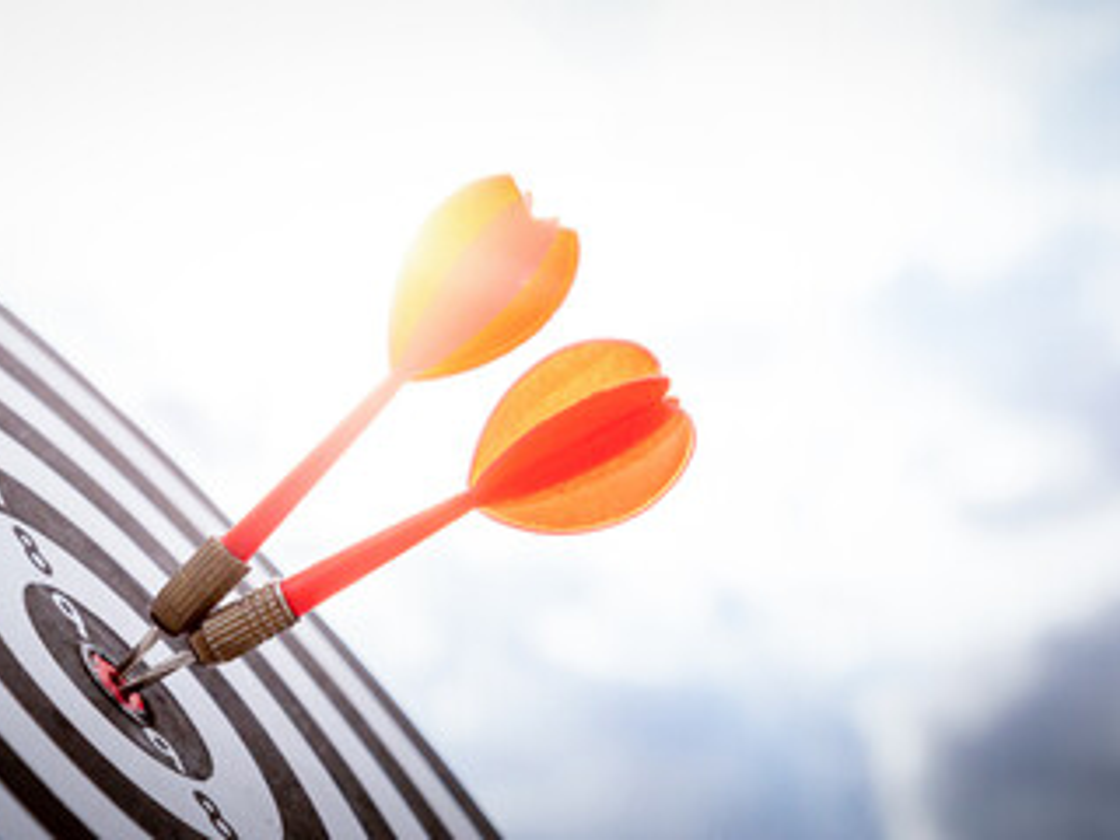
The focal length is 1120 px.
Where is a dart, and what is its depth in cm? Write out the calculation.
Location: (516, 481)
Edge pixels: (124, 691), (670, 383)
Size in pixels = √((670 - 124)² + (691 - 383)²) = 627 px
True size ≈ 11.0 cm
Depth = focal length · true size / size in pixels = 1120 · 11.0 / 627 = 19.6 cm
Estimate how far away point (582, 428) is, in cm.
19.4
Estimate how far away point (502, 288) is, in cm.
19.8
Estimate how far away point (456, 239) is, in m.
0.20
